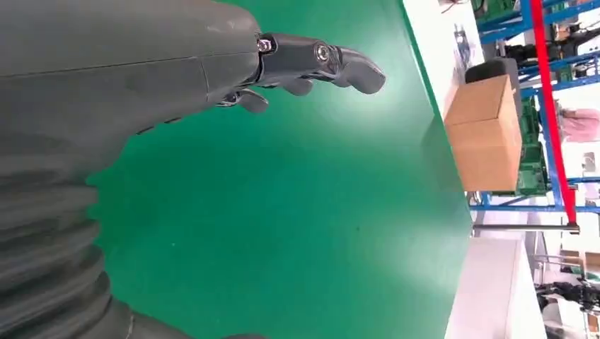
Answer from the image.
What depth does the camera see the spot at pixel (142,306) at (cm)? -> About 23.0 centimetres
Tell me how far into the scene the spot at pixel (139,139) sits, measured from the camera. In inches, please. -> About 9.3 inches
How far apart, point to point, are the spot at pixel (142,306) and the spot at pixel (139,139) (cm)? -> About 12.9 centimetres
